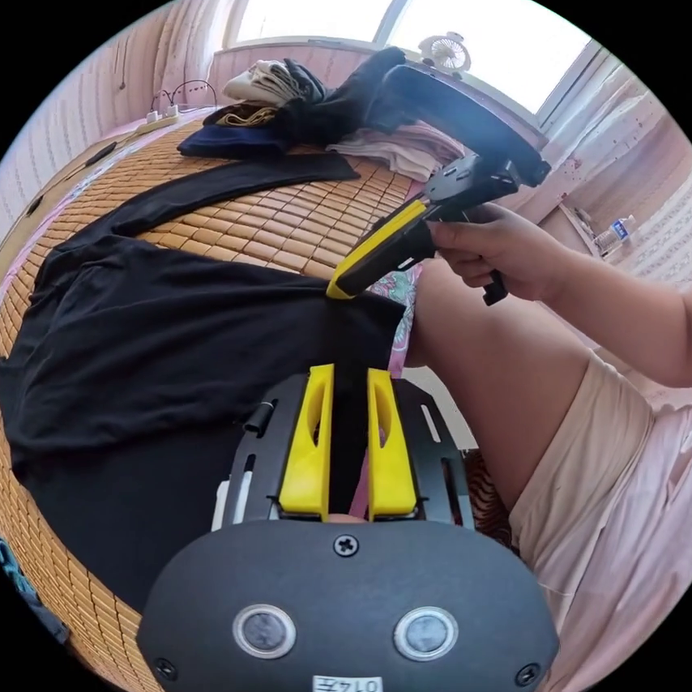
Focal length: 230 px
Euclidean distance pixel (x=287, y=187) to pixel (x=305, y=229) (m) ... 0.13
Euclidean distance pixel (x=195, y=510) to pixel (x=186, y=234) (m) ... 0.35
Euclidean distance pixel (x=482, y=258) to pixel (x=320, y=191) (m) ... 0.33
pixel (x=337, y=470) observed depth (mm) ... 195
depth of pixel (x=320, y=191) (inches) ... 14
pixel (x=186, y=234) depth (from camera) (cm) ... 27
